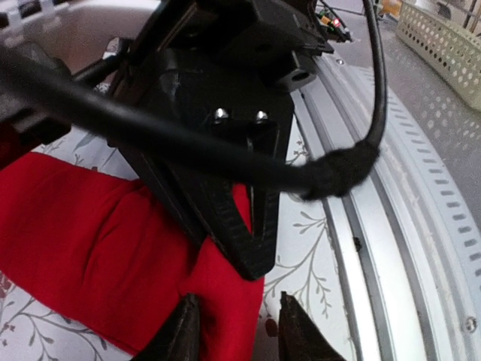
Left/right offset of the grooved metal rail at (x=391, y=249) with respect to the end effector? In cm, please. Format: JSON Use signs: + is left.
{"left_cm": -8.7}
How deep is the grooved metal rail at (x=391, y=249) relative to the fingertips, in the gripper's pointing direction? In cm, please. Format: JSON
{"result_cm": 3.3}
